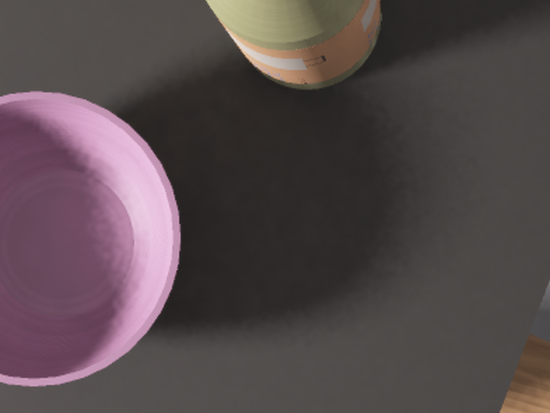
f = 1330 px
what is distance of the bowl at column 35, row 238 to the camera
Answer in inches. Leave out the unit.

22.7

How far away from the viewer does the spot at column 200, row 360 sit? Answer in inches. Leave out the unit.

22.4

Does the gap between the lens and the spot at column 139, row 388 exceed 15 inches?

yes

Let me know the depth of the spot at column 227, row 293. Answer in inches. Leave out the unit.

22.5

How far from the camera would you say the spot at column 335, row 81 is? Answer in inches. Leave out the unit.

22.3

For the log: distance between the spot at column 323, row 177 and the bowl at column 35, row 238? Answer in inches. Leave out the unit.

5.0

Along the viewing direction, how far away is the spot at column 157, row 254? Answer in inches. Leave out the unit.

22.0

